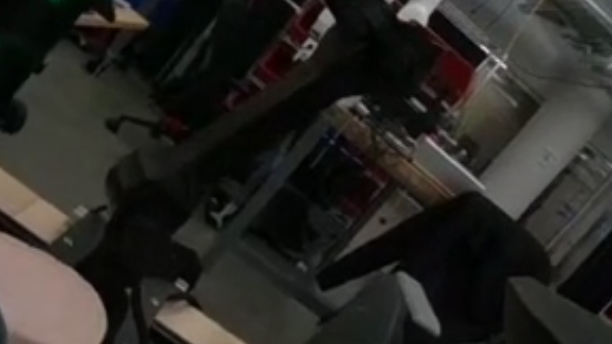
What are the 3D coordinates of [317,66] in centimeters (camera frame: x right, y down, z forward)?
(1.3, -9.5, 63.4)

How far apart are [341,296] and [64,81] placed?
2.20m

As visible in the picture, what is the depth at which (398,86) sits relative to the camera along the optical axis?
0.64 meters

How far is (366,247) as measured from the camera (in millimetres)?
2543

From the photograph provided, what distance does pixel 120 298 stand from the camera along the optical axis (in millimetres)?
664

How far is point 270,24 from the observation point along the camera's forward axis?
4.21 m

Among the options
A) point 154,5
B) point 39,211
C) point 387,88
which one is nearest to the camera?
point 387,88

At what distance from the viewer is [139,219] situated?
24.90 inches

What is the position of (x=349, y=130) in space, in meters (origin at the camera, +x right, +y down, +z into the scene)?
(0.169, -0.153, 2.583)

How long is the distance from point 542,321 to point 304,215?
3210 mm

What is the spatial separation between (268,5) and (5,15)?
379.8 centimetres

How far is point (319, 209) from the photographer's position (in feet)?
10.96

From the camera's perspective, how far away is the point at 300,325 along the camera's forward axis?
2.67 meters

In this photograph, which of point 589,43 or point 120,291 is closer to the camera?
point 120,291

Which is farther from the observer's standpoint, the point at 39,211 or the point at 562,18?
the point at 562,18

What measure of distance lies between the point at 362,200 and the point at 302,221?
12.17 inches

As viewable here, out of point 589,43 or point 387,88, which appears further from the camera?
point 589,43

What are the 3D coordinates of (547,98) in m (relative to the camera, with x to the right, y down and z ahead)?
(1.734, -0.528, 4.791)

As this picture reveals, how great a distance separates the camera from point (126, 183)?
628mm

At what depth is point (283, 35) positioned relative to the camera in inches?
162.81

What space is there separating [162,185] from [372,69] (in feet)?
0.71

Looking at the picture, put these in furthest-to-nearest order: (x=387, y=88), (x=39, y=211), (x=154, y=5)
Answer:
(x=154, y=5) → (x=39, y=211) → (x=387, y=88)

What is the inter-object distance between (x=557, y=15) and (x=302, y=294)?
129.61 inches
